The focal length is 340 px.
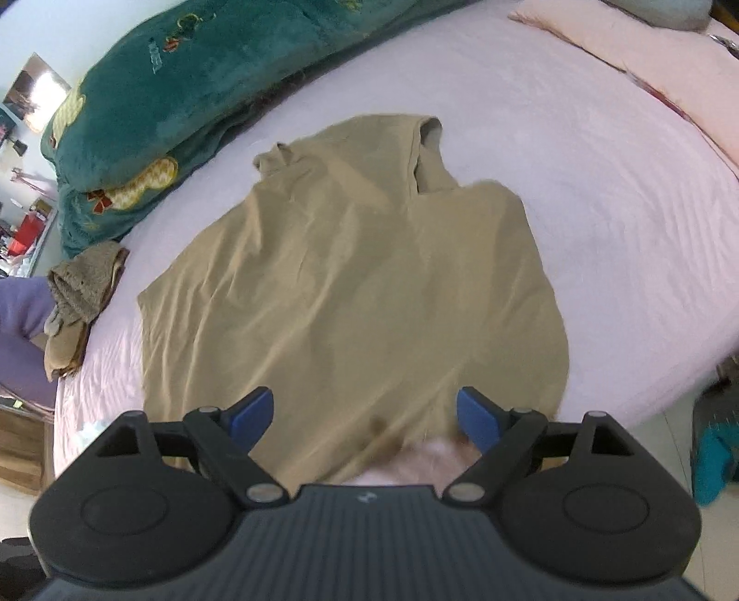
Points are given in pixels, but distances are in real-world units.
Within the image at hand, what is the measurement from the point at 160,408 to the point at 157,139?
1.781 ft

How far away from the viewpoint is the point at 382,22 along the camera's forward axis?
557 mm

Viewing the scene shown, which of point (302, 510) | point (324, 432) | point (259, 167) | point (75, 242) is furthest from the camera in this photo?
point (75, 242)

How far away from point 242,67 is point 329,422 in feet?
2.19

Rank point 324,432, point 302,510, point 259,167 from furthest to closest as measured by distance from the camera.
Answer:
1. point 259,167
2. point 324,432
3. point 302,510

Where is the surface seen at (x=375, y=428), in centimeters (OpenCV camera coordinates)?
(0.8, 10.9, 31.2)

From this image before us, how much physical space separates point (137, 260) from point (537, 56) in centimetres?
94.1

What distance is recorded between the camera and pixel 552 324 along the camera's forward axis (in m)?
0.27

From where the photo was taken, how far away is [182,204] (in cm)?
66.6

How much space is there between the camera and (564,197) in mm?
328

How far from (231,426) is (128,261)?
80.8cm

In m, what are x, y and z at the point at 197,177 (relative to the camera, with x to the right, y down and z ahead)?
(-0.397, -0.318, 0.688)

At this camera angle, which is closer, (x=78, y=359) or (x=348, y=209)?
(x=348, y=209)

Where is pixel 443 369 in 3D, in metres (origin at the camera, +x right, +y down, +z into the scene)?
(0.070, 0.052, 0.308)

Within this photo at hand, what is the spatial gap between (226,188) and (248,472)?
66.5 centimetres

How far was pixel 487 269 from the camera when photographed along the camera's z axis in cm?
31.6

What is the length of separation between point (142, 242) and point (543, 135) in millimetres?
834

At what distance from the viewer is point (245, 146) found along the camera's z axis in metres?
0.65

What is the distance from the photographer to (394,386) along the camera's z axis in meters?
0.32

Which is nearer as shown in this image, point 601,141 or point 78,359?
point 601,141

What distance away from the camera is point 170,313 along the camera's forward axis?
503 mm

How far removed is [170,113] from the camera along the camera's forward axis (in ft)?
1.75

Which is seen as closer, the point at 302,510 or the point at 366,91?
the point at 302,510
